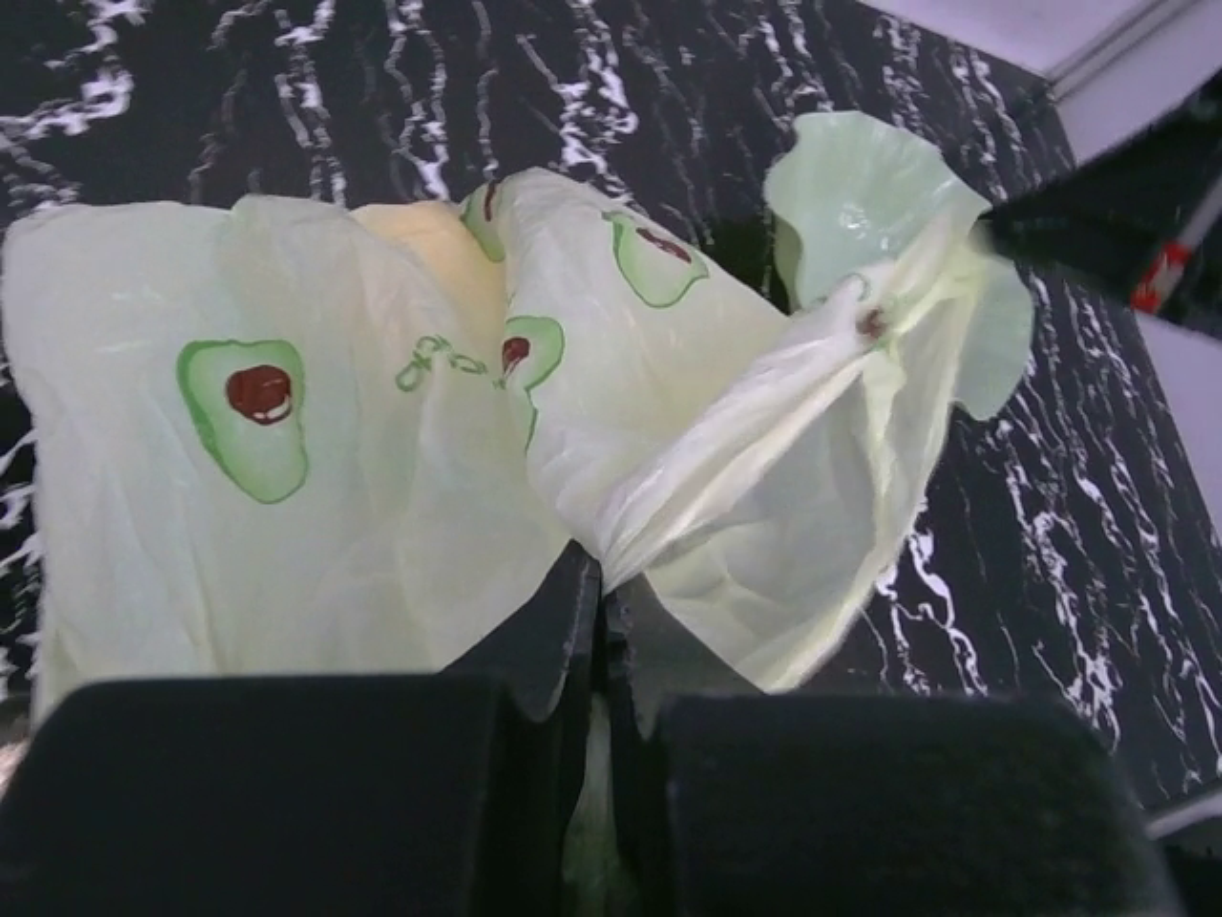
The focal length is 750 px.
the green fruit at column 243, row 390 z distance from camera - 31 cm
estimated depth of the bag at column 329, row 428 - 32 cm
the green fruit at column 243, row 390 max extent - 6 cm
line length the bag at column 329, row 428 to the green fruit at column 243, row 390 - 4 cm
